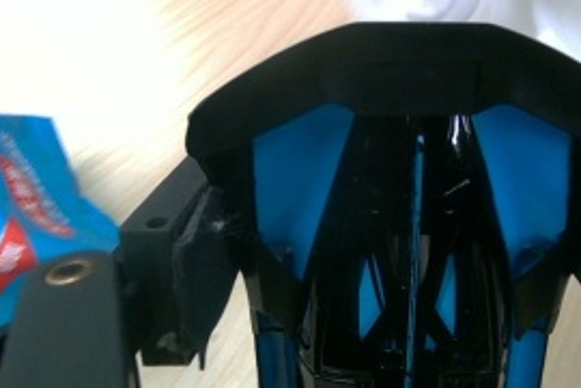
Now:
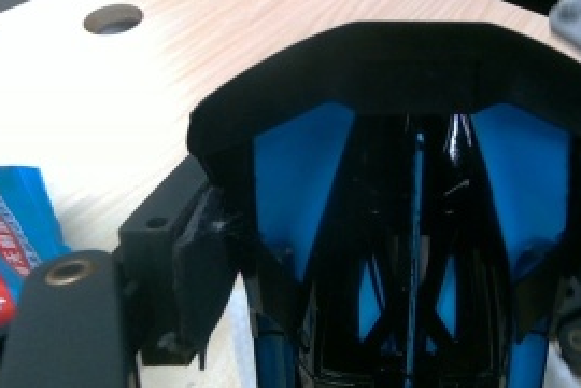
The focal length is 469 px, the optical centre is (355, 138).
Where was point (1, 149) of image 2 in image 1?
[12, 101]
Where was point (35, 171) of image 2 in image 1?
[48, 121]
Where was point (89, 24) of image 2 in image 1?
out of view
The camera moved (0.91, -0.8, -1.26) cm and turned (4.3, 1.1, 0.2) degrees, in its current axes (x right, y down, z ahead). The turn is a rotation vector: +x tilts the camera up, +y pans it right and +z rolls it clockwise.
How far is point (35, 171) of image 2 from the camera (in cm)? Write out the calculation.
Same point in image 1: (48, 121)
Lens distortion: small
Corrected for the turn = (48, 121) rotated by (-4.3, -1.1, -0.2) degrees = (35, 157)
Disparity in y = 157 - 171 = -14 px
Pixels from centre = 157 - 138 = 19 px
Depth = (focal length * move down - pixels from centre * move ahead) / disparity = (469 * (-0.8) - 19 * (-1.26)) / (-14) = (-375.2 - (-23.94)) / (-14) = -351.26 / (-14) = 25.1 cm
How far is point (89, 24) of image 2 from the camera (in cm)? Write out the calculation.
Same point in image 1: out of view, so can't triangulate
Estimated depth ~ 40.4 cm
